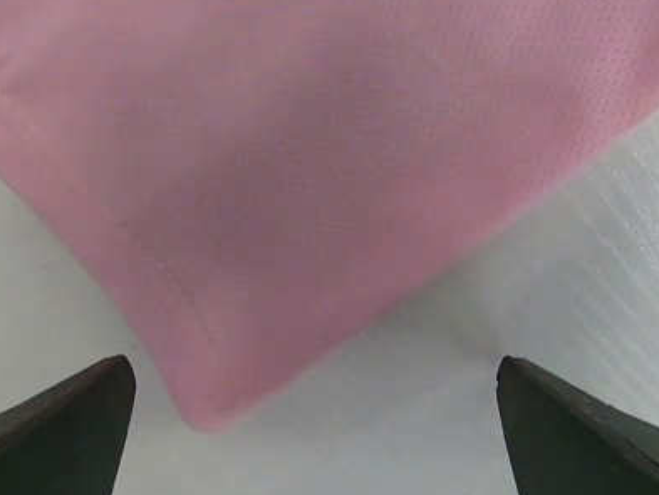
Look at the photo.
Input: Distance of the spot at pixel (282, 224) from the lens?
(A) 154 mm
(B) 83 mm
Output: A
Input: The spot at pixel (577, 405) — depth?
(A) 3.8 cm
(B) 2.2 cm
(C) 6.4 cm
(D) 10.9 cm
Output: D
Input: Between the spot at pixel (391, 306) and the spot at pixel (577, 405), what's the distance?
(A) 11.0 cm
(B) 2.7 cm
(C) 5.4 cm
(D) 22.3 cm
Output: C
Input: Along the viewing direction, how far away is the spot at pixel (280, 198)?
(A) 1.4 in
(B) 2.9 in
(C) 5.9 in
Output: C
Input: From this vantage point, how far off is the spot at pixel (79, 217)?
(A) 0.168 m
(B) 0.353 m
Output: A
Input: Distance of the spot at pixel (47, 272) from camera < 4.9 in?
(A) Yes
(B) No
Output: B
